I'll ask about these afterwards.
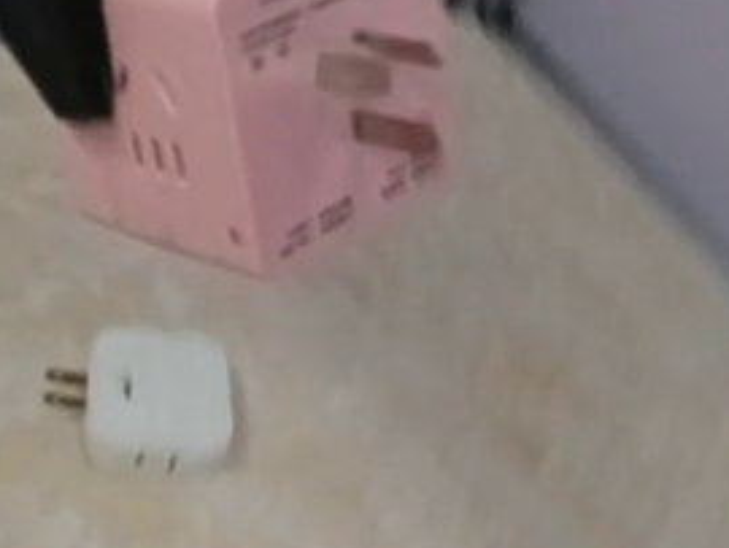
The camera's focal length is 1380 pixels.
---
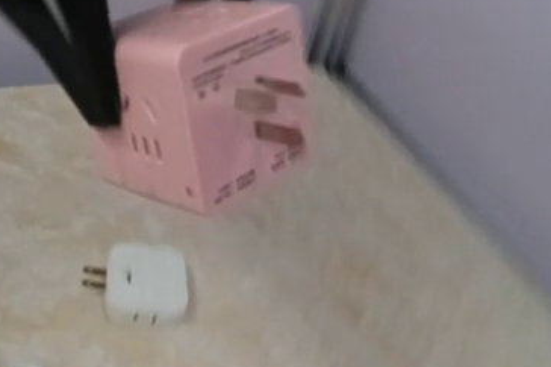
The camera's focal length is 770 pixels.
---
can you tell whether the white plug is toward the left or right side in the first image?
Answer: Left.
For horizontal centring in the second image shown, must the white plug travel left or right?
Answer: Right.
